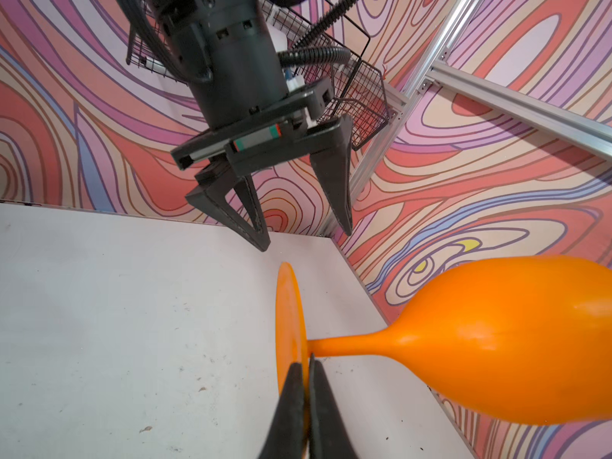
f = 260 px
| nearer to lens (the patterned wall at pixel (486, 190) / the white table at pixel (88, 318)) | The white table. |
| point (82, 154) depth estimate | 428 mm. |
| measured depth of point (460, 138) | 545 mm. |
